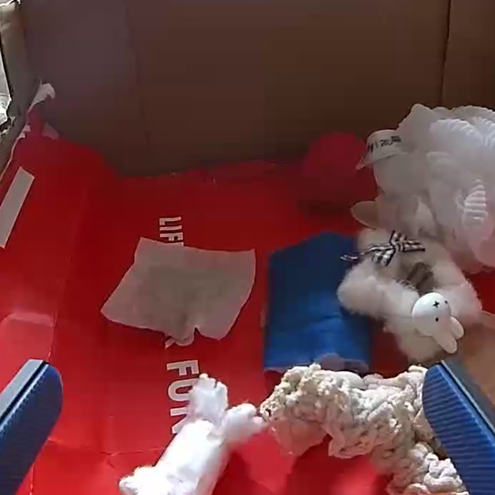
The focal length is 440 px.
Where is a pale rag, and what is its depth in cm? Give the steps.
Pixel: (180, 290)
Endpoints: (117, 286), (245, 301)
Apparent span = sqrt((245 - 117)^2 + (301 - 286)^2) = 129 px
True span ≈ 5.8 cm
Depth = focal length * true span / apparent span = 440 * 5.8 / 129 = 19.8 cm
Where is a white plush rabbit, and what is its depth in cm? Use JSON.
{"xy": [413, 293], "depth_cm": 15.6}
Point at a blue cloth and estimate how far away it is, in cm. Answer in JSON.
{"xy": [312, 307], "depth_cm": 17.0}
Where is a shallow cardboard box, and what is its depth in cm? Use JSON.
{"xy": [241, 57], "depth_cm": 25.7}
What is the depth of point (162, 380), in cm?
16.4
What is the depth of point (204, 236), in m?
0.241
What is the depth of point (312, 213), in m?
0.254
